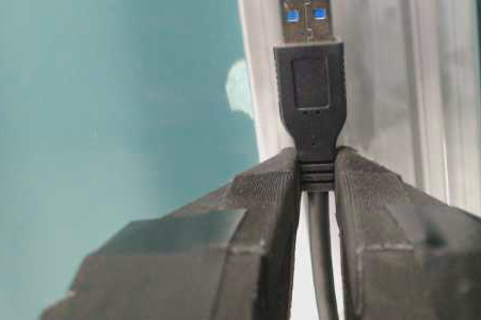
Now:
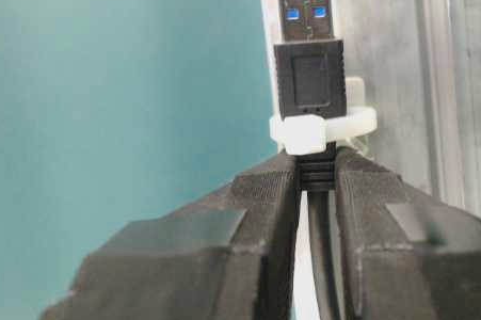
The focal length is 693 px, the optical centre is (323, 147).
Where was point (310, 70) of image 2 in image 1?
moved
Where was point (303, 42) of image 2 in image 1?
moved
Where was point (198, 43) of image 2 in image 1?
out of view
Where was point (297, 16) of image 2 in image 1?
moved
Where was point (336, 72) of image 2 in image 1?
on the gripper
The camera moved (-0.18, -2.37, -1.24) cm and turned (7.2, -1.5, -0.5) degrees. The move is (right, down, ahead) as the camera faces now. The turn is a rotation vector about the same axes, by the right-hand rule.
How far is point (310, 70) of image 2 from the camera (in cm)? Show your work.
Same point in image 1: it moved, so can't triangulate
Depth ≈ 15.4 cm
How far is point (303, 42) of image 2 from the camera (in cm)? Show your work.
Same point in image 1: it moved, so can't triangulate
Depth ≈ 15.4 cm
